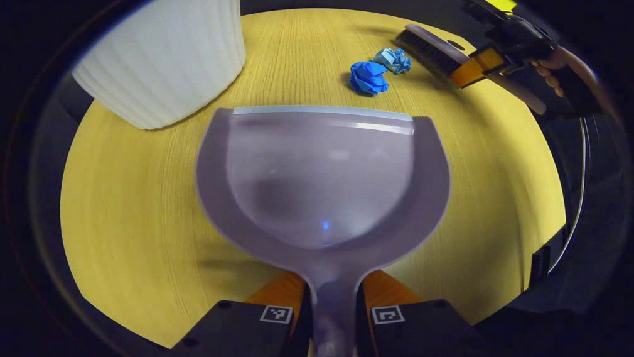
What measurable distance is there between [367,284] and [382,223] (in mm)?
65

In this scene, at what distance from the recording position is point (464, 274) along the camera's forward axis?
151 mm

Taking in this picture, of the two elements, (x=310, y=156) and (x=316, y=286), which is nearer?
(x=316, y=286)

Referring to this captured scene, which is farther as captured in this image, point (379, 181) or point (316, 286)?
point (379, 181)

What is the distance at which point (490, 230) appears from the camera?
0.545ft

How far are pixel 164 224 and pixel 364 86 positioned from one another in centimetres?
25.8

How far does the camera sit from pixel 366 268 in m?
0.109

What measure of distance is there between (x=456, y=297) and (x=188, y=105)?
1.205 ft

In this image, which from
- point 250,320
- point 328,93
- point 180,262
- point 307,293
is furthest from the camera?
point 328,93

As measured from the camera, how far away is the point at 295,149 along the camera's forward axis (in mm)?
165

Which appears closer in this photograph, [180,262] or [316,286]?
[316,286]

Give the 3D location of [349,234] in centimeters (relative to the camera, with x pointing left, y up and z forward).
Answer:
(-2.5, -4.9, 14.8)

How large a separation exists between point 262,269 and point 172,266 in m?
0.096

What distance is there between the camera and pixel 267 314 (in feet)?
0.214

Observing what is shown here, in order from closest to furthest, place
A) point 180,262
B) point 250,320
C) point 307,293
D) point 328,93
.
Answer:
point 250,320 < point 307,293 < point 180,262 < point 328,93

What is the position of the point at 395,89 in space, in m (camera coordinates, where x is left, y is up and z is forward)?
(-0.094, 0.127, 0.213)

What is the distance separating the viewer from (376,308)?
2.64 inches

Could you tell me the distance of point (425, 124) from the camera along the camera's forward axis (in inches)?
6.20

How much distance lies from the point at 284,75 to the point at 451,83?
25.6cm

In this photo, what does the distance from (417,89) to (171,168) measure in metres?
0.309

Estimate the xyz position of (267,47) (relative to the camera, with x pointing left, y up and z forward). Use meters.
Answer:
(0.076, 0.215, 0.225)

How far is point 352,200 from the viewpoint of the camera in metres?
0.158

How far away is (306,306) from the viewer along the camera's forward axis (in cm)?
8.5
